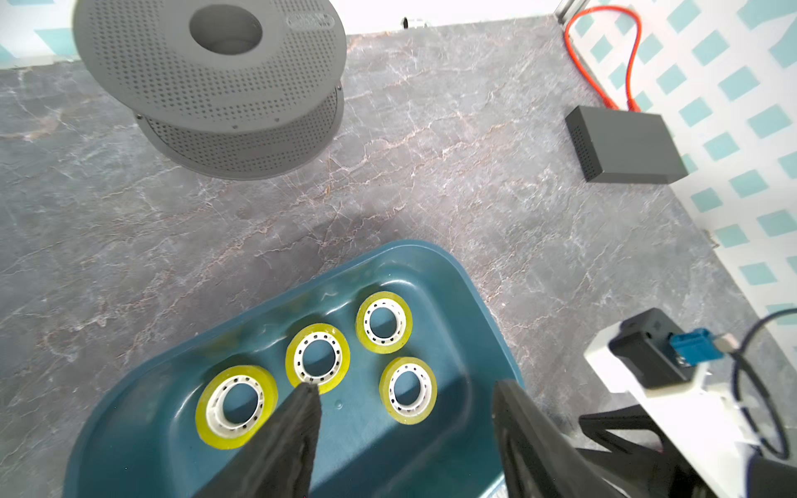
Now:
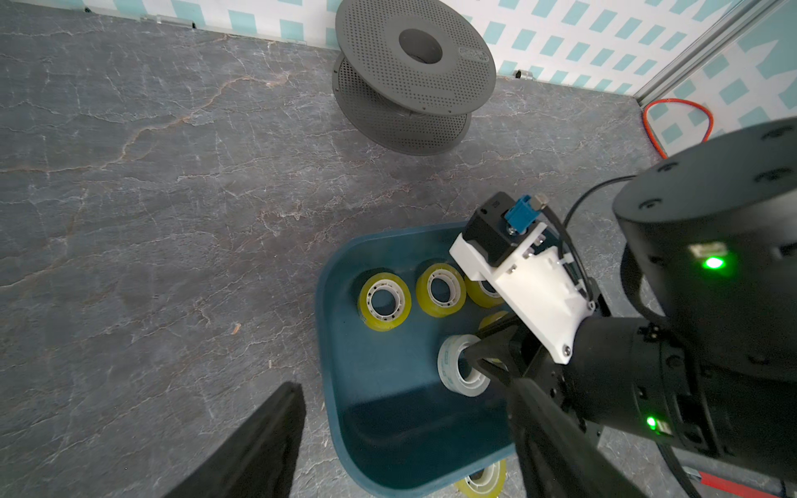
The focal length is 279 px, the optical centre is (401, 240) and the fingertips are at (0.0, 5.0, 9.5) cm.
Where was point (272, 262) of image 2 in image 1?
[72, 401]
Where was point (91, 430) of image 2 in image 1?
out of view
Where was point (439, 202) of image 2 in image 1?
[311, 232]
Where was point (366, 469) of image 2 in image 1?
out of view
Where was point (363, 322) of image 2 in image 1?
[209, 445]
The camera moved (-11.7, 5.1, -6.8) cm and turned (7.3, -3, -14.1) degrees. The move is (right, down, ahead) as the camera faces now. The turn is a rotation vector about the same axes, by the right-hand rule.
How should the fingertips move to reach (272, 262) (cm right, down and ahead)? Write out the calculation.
Match in image 1: (72, 401)
Lens distortion: small
With the camera's turn undone = (72, 401) rotated by (-7.3, 3, 14.1) degrees = (53, 353)
Shift in x = 53 - 272 = -219 px
Pixels from centre = 53 - 401 = -348 px
Depth = (focal length * move right - pixels from centre * move ahead) / shift = (279 * (-11.7) - (-348) * (-6.8)) / (-219) = (-3264.3 - 2366.4) / (-219) = -5630.7 / (-219) = 25.7 cm
Right of the camera = (x - centre x) * depth / focal length = (272 - 401) * 25.7 / 279 = -11.9 cm
Down from the camera = (y - centre y) * depth / focal length = (262 - 240) * 25.7 / 279 = 2.0 cm
From the fingertips = (right, down, depth) - fingertips = (-11.9, 2.0, 25.7) - (0.0, 5.0, 9.5) = (-11.9, -3.0, 16.2) cm
Would the fingertips close on that exact spot? no
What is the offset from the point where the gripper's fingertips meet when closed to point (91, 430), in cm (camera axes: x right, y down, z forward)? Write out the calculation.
Match in image 1: out of view, so can't triangulate
Estimated depth: about 18.7 cm
Right of the camera: about -20.8 cm
Down from the camera: about 11.9 cm
From the fingertips = (right, down, depth) - fingertips = (-20.8, 11.9, 18.7) - (0.0, 5.0, 9.5) = (-20.8, 6.9, 9.2) cm
Would the fingertips close on that exact spot? no
